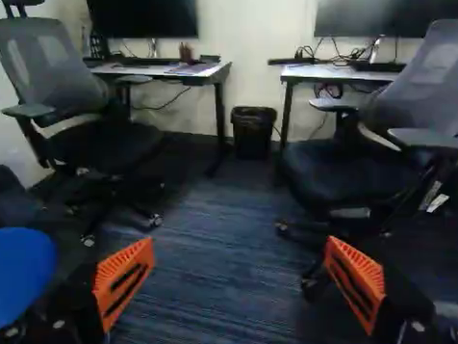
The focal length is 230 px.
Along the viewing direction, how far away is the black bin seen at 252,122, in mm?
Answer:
The camera is 1803 mm from the black bin seen at 252,122.
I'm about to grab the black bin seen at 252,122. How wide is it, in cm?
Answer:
30.0 cm wide.
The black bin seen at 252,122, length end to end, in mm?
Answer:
Best guess, 429 mm.
